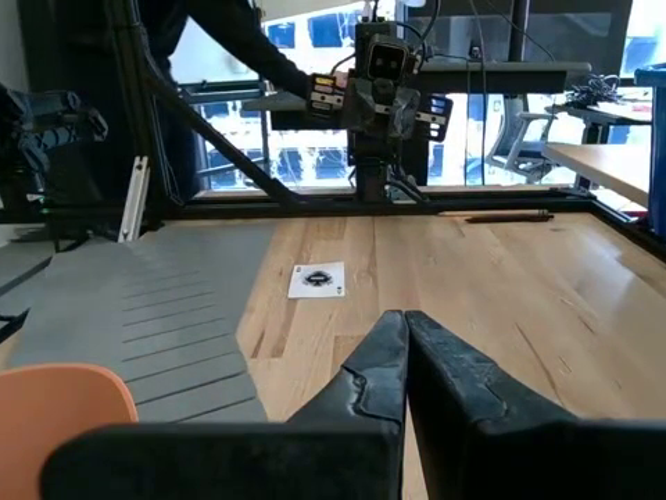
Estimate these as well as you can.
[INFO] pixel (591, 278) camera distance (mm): 505
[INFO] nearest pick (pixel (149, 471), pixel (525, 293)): pixel (149, 471)
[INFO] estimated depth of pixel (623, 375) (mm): 344
